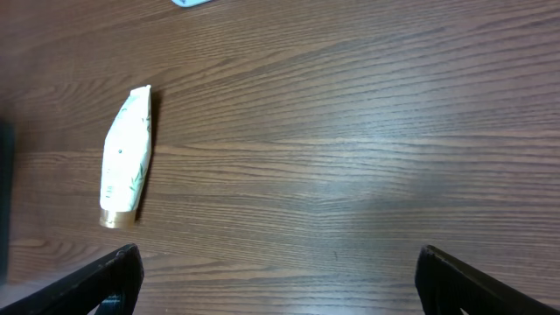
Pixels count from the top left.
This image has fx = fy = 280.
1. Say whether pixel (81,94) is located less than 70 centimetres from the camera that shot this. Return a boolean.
True
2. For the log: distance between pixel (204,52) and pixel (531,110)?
Approximately 40.3 centimetres
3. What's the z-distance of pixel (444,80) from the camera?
Approximately 31.2 centimetres
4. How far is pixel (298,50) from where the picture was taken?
Approximately 37.0 centimetres
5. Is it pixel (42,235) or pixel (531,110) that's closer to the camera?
Pixel (531,110)
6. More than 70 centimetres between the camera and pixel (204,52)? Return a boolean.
False
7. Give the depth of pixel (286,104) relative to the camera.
Approximately 37.2 centimetres
